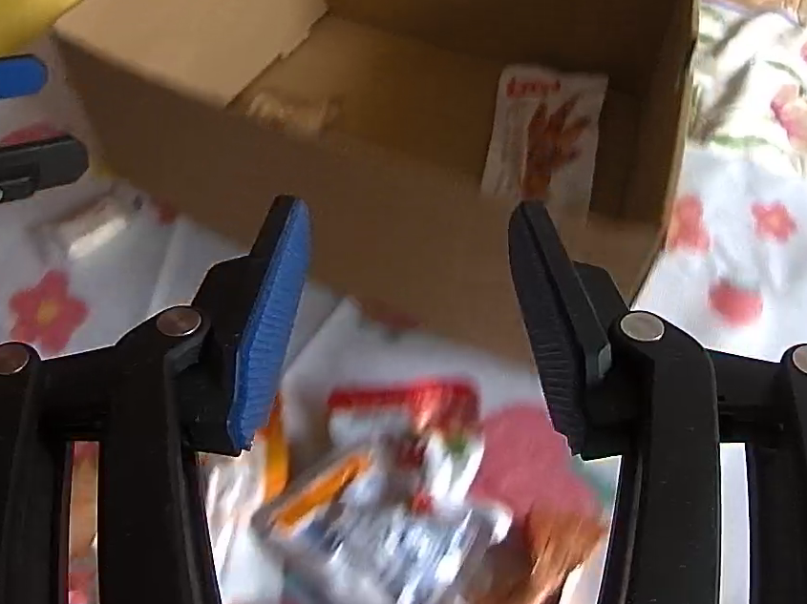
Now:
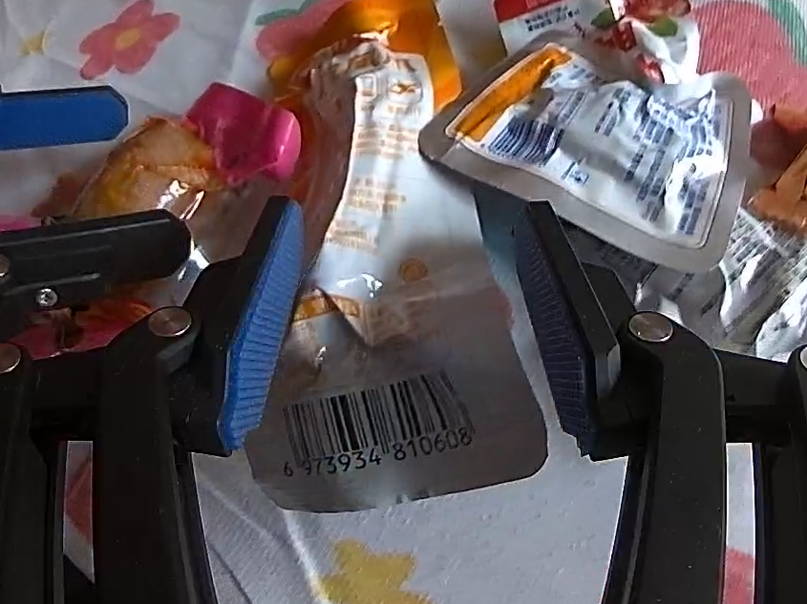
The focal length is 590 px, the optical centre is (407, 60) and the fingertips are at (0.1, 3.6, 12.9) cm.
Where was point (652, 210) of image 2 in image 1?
[389, 603]
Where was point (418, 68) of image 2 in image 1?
[260, 454]
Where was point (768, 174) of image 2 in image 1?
[495, 574]
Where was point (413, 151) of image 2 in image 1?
[245, 525]
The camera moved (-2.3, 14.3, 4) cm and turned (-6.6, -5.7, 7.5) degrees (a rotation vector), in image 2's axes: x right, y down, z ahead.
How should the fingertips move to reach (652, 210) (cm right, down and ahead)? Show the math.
Match in image 1: (389, 603)
Lens distortion: too large to triangulate
Depth by eye ≈ 12.7 cm
Right of the camera ≈ 5.8 cm
Down from the camera ≈ 3.5 cm
From the fingertips = (right, down, depth) − fingertips = (5.8, 3.5, 12.7) − (0.1, 3.6, 12.9) = (5.7, -0.1, -0.2) cm
Between the fingers? no
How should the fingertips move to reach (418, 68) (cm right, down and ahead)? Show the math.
Match in image 1: (260, 454)
Lens distortion: too large to triangulate
Depth by eye ≈ 17.3 cm
Right of the camera = (x − centre x) × depth / focal length = (418 − 407) × 17.3 / 590 = 0.3 cm
Down from the camera = (y − centre y) × depth / focal length = (68 − 60) × 17.3 / 590 = 0.2 cm
From the fingertips = (right, down, depth) − fingertips = (0.3, 0.2, 17.3) − (0.1, 3.6, 12.9) = (0.2, -3.4, 4.4) cm
Between the fingers? no
